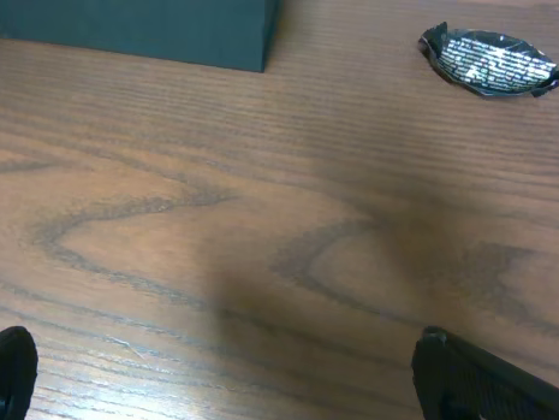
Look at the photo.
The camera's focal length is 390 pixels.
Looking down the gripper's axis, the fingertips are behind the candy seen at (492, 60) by 0.171 m.
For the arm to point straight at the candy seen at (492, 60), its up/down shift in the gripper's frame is 0.059 m up.
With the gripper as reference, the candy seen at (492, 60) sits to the right.
